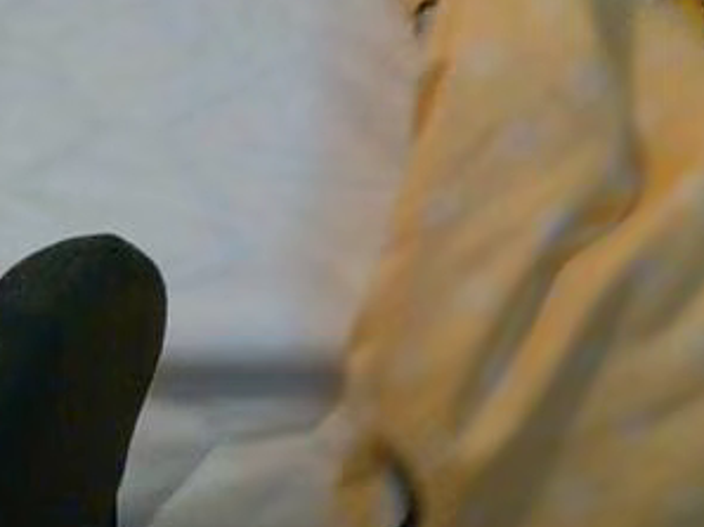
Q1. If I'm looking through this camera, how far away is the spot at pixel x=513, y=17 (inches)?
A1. It's roughly 10.7 in from the lens.

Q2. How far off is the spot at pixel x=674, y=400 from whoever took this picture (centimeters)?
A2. I'd estimate 26.0 cm.

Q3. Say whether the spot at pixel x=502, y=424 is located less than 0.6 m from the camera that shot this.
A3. yes

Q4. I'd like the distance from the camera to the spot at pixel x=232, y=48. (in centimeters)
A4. I'd estimate 46.8 cm.

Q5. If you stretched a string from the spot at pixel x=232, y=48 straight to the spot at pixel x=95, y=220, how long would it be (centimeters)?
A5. Roughly 12.0 cm in a straight line.

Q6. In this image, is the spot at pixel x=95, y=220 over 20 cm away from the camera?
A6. yes

